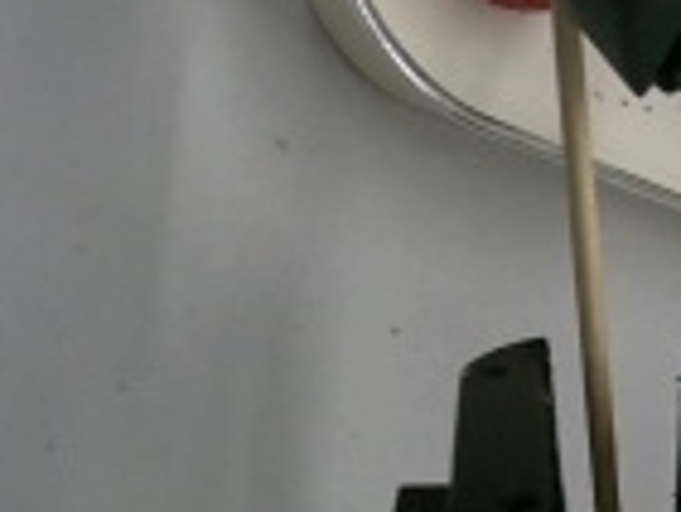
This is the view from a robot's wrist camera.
<question>how far between the spot at [123, 437] and the spot at [137, 268]
(in centimeters) Return JSON.</question>
<answer>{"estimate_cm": 2.0}</answer>
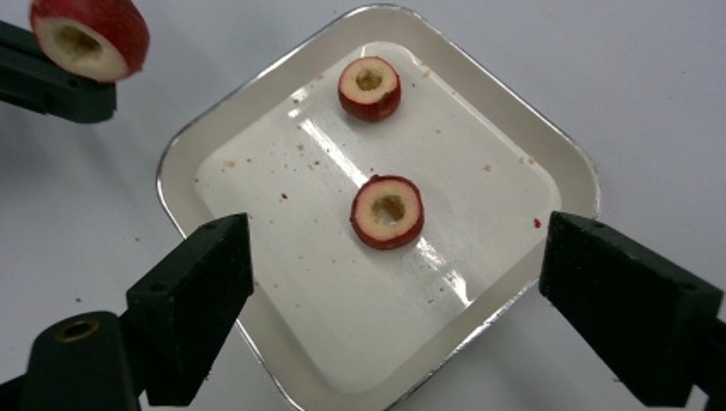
<question>how far between the spot at [576, 105] and the tray located at [548, 172]
(in centimeters) Return JSON.</question>
<answer>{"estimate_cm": 4.1}</answer>
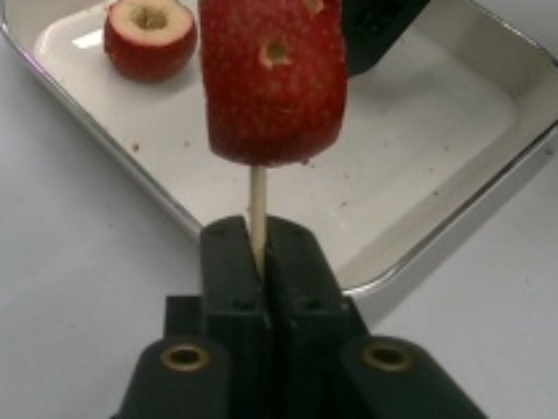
<question>how far between the spot at [548, 254] and the spot at [54, 353]
(in centimeters) Return JSON.</question>
<answer>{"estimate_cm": 14.7}</answer>
